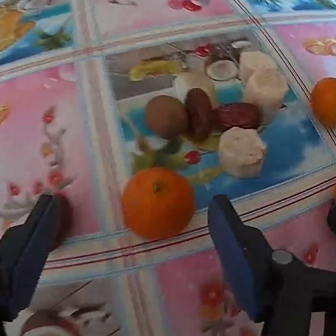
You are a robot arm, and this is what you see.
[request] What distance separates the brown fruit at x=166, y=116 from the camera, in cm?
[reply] 14.8 centimeters.
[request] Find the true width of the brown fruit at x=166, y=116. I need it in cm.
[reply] 2.3 centimeters.
